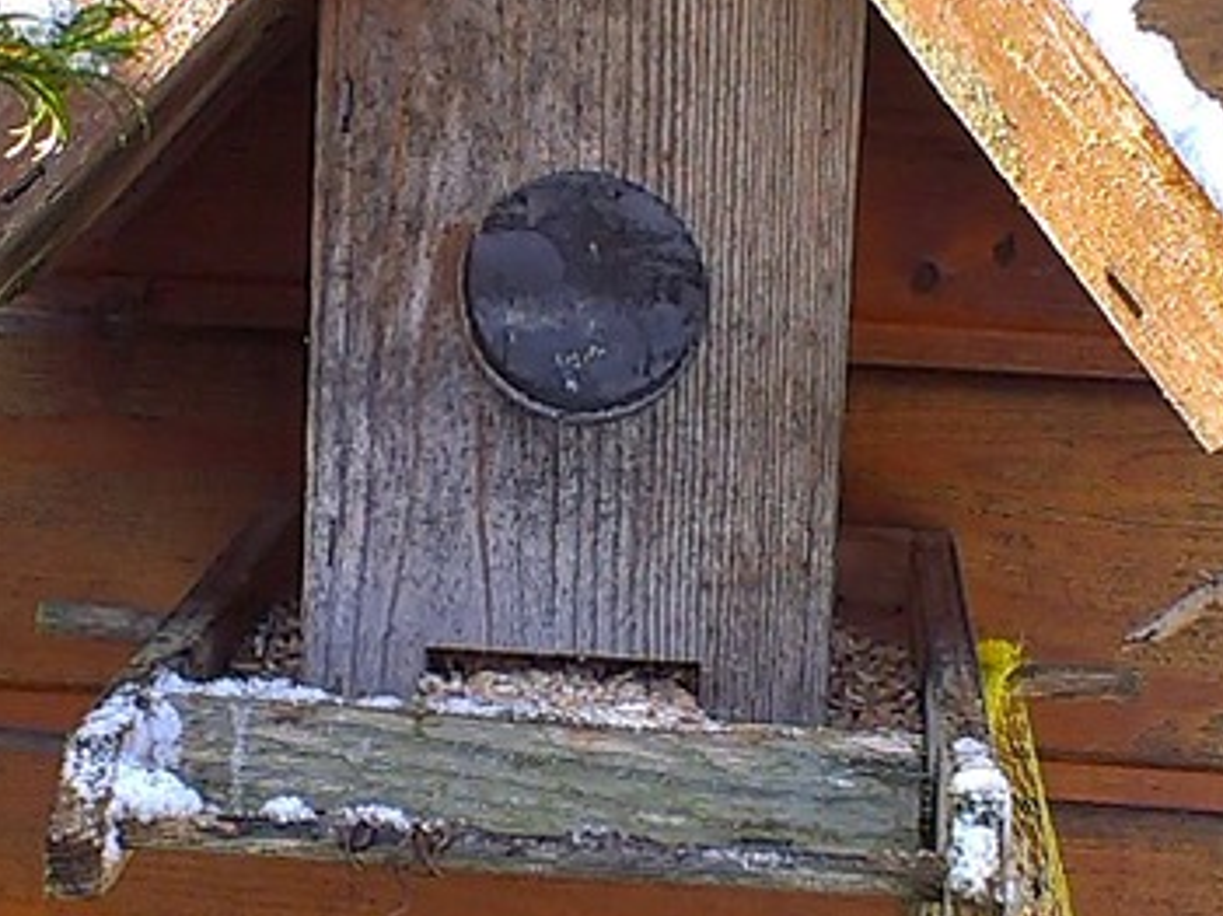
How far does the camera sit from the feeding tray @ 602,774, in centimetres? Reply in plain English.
Relative to the camera, the feeding tray @ 602,774 sits at a depth of 80.8cm.
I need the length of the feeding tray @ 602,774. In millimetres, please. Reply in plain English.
In the real world, the longest dimension of the feeding tray @ 602,774 is about 210mm.
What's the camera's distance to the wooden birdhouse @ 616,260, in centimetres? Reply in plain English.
Seen from the camera, the wooden birdhouse @ 616,260 lies at a depth of 85.7cm.
